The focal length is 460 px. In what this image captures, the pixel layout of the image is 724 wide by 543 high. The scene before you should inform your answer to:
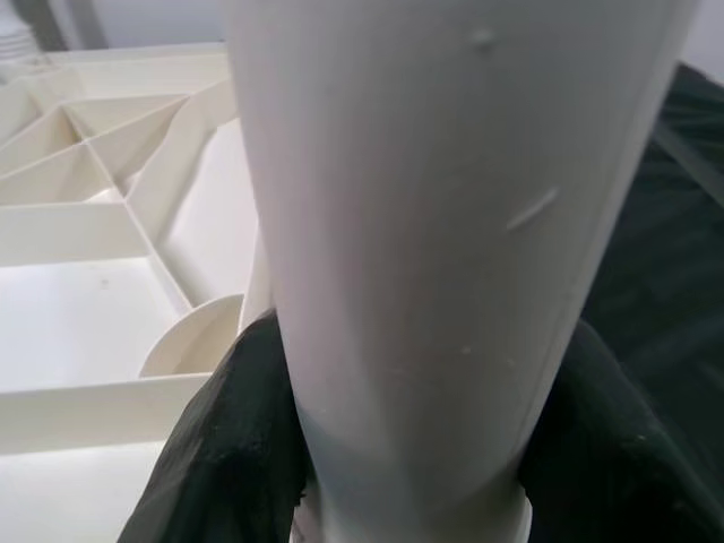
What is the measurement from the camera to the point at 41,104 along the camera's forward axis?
37.0 cm

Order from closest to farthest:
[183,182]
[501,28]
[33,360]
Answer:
[501,28], [33,360], [183,182]

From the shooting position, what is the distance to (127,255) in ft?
0.73

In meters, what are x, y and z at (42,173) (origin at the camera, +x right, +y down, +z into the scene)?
(-0.179, -0.051, 0.258)

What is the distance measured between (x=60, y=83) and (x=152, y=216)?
264 mm

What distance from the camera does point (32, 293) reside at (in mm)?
211

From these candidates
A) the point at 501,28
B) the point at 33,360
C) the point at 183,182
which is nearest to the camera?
the point at 501,28

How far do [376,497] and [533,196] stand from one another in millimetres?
44

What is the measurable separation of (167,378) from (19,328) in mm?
109

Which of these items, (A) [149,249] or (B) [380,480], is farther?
(A) [149,249]

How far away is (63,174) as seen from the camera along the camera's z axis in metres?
0.26

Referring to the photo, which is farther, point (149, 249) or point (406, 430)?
point (149, 249)

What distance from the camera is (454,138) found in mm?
47

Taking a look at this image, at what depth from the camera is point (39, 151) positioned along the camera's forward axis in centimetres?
29.4

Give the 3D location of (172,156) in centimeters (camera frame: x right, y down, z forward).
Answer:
(-11.3, -6.5, 27.4)

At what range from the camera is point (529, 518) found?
0.232ft

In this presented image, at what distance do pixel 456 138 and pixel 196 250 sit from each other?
0.18 m

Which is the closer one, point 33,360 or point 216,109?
point 33,360

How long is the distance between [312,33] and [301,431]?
0.166ft

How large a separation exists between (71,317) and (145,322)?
1.41 inches

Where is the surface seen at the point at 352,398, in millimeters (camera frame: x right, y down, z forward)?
(-1, 16, 55)

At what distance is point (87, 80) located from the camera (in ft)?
1.31

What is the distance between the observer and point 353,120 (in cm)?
4.7
